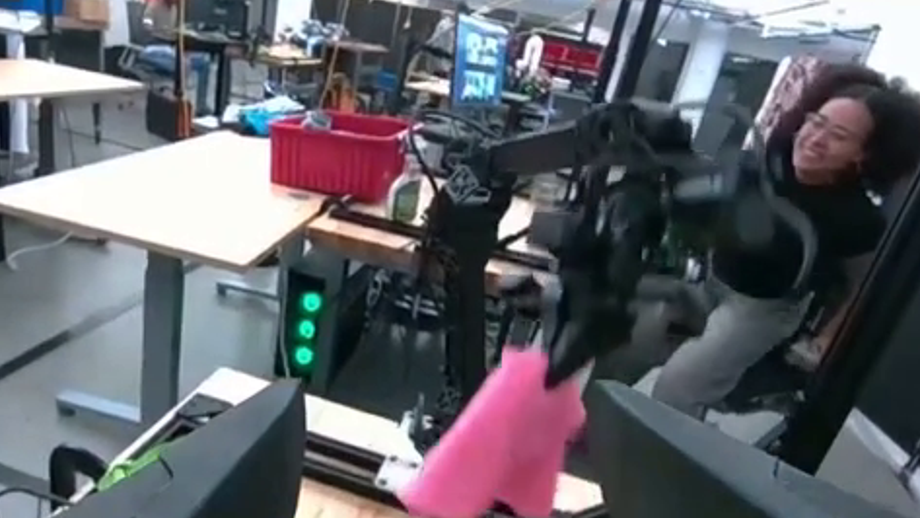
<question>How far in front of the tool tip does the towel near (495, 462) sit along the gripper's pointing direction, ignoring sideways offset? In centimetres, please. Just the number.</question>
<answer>33.7</answer>
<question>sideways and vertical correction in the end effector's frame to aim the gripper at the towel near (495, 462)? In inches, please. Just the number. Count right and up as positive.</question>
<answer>(+2.6, -9.3)</answer>
